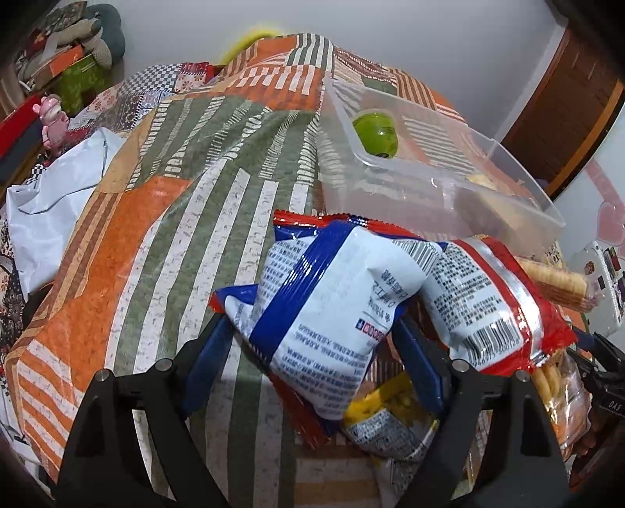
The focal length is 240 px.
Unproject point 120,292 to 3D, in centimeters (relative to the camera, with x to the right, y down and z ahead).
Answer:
(-11.3, 2.3, 10.6)

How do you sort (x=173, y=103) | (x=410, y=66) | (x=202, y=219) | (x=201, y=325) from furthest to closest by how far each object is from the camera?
(x=410, y=66) → (x=173, y=103) → (x=202, y=219) → (x=201, y=325)

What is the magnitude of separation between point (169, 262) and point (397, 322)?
131mm

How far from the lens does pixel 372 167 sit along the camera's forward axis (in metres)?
0.100

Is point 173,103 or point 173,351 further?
point 173,103

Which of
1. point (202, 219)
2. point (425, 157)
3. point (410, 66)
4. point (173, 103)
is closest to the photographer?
point (202, 219)

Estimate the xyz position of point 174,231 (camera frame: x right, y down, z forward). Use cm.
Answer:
(-9.0, -1.4, 13.8)

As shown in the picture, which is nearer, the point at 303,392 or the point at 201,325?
the point at 303,392

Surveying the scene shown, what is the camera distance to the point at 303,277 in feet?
0.286

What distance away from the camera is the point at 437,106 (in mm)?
510

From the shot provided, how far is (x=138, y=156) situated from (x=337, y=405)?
28.8cm

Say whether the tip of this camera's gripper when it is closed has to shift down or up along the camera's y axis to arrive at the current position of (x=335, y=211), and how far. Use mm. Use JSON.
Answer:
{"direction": "up", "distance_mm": 60}

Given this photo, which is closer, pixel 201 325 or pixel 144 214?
pixel 201 325

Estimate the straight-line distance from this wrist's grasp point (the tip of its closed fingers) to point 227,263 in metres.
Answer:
0.061

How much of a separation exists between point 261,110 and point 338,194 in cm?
15.7

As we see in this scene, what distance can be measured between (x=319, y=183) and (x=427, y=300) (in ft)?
0.416

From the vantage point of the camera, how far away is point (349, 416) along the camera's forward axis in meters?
0.089

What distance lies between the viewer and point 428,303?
0.361 feet

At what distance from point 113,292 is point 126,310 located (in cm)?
1.6

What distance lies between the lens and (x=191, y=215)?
0.480 ft

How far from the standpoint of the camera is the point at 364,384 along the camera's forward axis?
0.108 m

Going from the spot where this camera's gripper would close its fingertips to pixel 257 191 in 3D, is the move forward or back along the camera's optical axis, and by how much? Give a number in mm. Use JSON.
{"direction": "forward", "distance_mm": 49}

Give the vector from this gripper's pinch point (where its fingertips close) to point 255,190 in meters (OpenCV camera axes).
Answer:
(-0.045, -0.083, 0.049)

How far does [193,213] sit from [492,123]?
247.0 centimetres

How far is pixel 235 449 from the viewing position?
77mm

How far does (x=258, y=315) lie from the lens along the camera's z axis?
89mm

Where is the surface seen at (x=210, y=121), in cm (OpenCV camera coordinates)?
(-10.1, -12.9, 19.5)
